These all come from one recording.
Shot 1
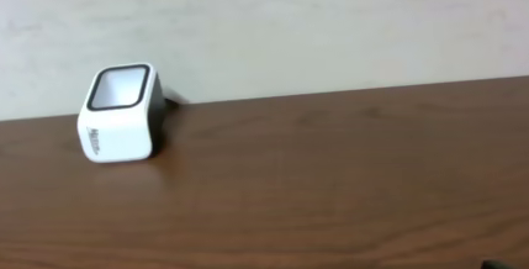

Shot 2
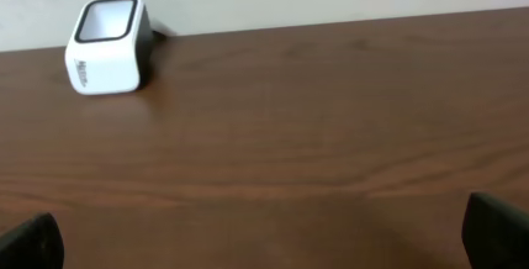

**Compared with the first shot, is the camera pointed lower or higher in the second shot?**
Lower.

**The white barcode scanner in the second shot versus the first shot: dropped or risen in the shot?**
Risen.

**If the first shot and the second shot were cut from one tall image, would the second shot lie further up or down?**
Down.

